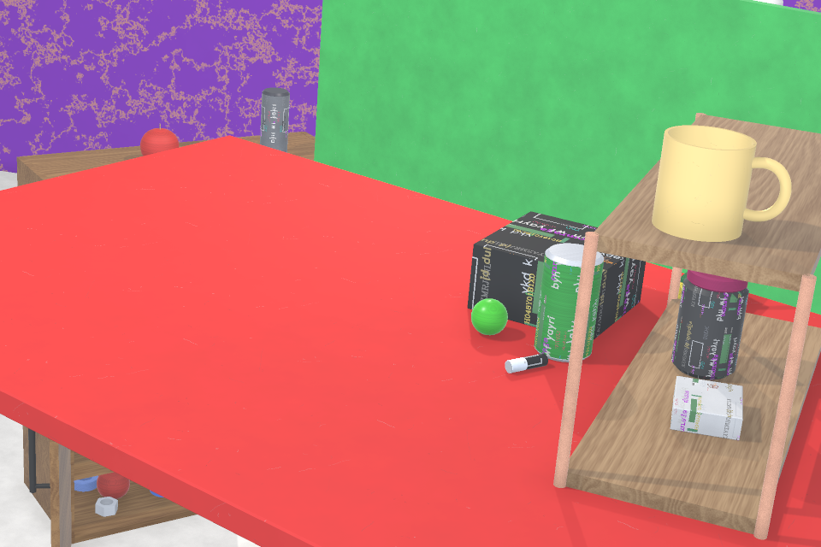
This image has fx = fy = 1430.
How far is the mug @ (711, 184) from the jar @ (709, 325)? (in m)
=> About 0.33 metres, straight-line.
Give me the range from the camera to the mug @ (711, 184). (in m)
=> Looks like 1.24 metres.
The battery @ (526, 362) to point (687, 255), how far? (in m)
=> Around 0.38 metres, point to point.
Hey, which is nearer the camera, point (778, 222) or the can @ (564, 301)?
=> Point (778, 222), it seems.
In this picture, how far from the camera is the battery @ (526, 362)? (in m)
=> About 1.58 metres from the camera.
between point (687, 255) and the jar @ (709, 325) which is further from camera
=> It would be the jar @ (709, 325).
Tell me how far it is between point (639, 333) and the can @ (564, 301). (in m)
=> roughly 0.17 metres
